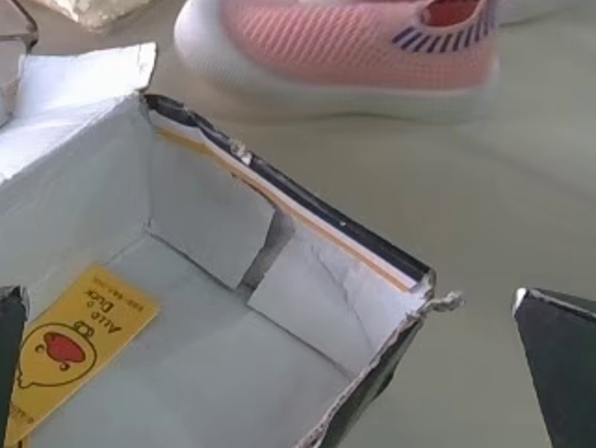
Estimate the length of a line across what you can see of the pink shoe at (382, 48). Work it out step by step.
Real size ~ 15.3 cm
Edge pixels: (177, 48), (494, 48)
Apparent size = 494 - 177 = 317 px
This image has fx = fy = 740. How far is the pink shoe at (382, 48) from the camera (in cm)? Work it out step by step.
Distance = focal length * real size / apparent size = 740 * 15.3 / 317 = 35.7 cm
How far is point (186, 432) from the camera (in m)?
0.26
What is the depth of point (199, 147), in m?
0.26
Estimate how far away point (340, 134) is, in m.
0.36
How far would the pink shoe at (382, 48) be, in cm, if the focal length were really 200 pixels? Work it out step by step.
Distance = focal length * real size / apparent size = 200 * 15.3 / 317 = 9.7 cm
